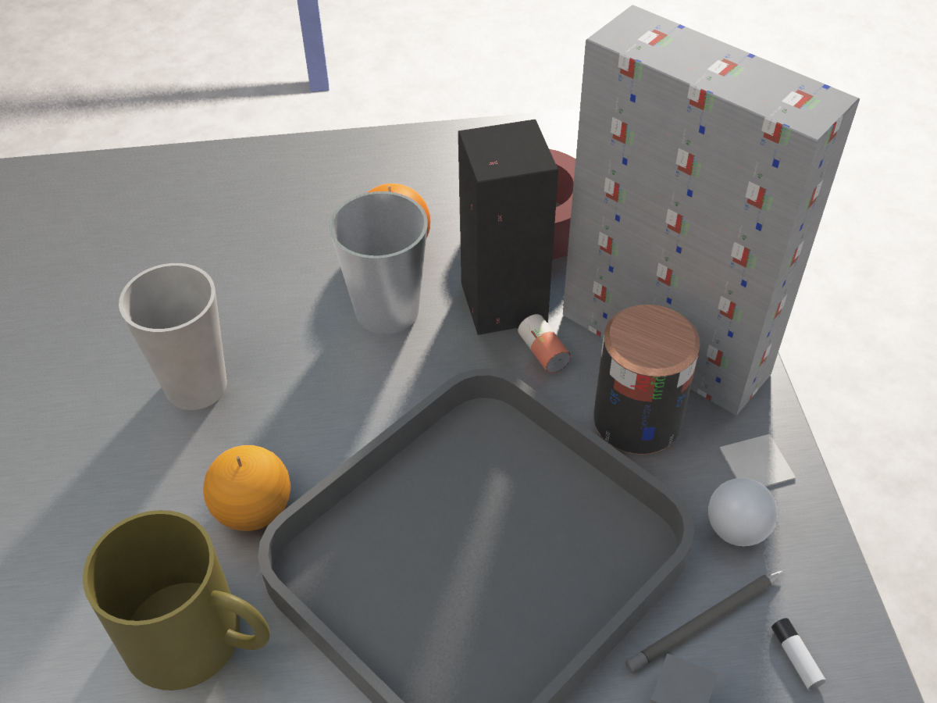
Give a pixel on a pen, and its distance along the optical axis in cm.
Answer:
(700, 622), 77.5 cm

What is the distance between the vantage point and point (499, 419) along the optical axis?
90.5 centimetres

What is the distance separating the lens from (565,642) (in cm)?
77.2

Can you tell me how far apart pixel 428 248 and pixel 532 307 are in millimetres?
144

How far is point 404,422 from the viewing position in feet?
2.840

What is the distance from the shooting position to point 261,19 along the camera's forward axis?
2.770 metres

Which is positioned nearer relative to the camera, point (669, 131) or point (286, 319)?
point (669, 131)

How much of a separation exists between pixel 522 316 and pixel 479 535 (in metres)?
0.224

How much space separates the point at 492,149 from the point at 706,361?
0.820 ft

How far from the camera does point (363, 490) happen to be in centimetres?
85.9

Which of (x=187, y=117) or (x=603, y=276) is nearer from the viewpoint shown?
(x=603, y=276)

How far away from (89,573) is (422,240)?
37.5cm

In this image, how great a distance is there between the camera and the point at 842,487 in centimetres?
181.2

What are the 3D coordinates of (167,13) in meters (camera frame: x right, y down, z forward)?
(-0.789, -0.886, 2.792)

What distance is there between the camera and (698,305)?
85.5 centimetres

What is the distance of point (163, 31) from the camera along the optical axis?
8.980ft

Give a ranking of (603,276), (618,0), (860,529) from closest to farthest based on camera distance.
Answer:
(603,276), (860,529), (618,0)

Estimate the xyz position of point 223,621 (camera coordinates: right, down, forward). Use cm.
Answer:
(-17.0, 18.8, 74.1)
